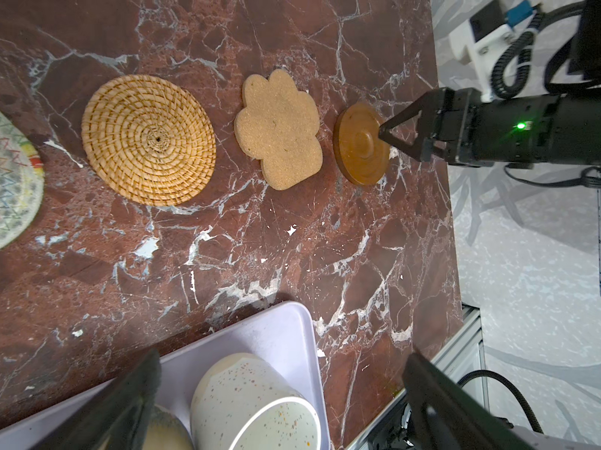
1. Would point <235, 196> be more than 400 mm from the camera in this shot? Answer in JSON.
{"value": false}
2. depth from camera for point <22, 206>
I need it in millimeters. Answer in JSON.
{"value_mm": 163}
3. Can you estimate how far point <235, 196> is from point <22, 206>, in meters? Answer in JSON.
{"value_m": 0.16}
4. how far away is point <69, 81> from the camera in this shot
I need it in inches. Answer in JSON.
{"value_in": 7}
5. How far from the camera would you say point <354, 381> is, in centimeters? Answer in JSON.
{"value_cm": 38}
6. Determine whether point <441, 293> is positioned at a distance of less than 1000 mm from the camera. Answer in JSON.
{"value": true}
